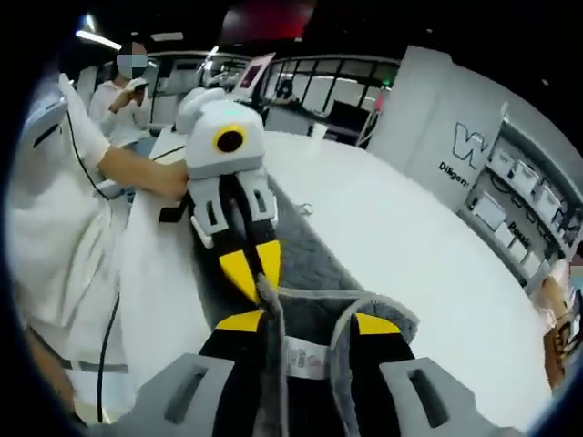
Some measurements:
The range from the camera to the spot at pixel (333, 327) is 0.160 m.
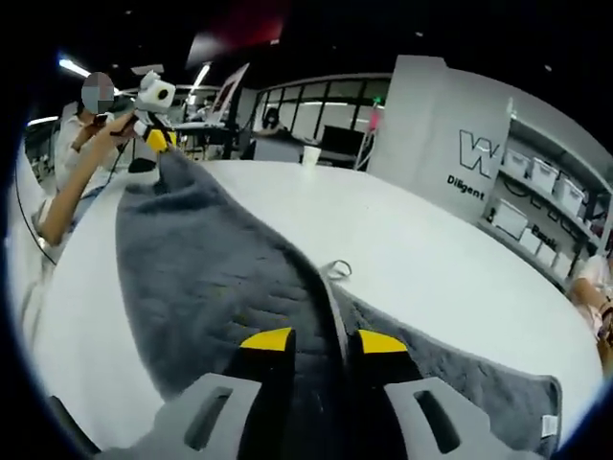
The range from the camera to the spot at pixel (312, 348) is 0.122 m.
